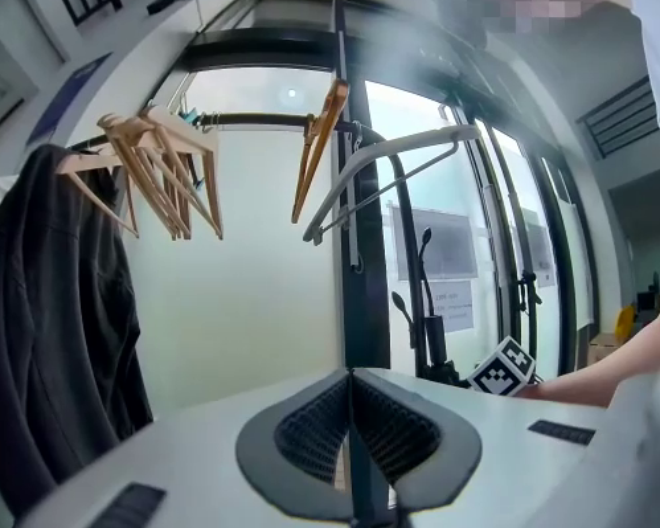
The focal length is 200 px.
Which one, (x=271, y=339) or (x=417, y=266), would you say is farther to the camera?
(x=271, y=339)

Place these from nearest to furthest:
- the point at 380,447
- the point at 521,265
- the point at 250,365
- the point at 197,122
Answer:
1. the point at 380,447
2. the point at 197,122
3. the point at 250,365
4. the point at 521,265

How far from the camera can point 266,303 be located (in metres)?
0.63

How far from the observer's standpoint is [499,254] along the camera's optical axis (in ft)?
2.44

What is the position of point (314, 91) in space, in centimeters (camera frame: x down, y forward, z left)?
(-89.6, 86.5, 9.8)

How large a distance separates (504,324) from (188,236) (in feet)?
4.14

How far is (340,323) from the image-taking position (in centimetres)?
59.7

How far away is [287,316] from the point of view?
2.066 ft

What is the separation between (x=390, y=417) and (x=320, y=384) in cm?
3.6

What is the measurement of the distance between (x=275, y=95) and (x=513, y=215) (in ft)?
4.57

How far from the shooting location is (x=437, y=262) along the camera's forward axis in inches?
28.92

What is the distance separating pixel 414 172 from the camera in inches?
10.83

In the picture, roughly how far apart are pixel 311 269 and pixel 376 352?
1.171 feet

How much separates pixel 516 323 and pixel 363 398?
1.10 meters

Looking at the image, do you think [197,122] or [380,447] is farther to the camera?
[197,122]

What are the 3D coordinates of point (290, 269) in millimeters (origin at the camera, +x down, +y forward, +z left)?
(17, 661, 132)

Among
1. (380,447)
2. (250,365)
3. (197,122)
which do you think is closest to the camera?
(380,447)

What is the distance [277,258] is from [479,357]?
94.3 cm

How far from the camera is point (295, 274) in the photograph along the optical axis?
66.1 cm

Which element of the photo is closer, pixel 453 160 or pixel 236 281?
pixel 236 281

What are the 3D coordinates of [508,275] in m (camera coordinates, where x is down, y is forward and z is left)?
(0.049, 0.725, -0.828)

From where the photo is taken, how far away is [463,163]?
0.88m

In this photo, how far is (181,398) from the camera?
0.52 m
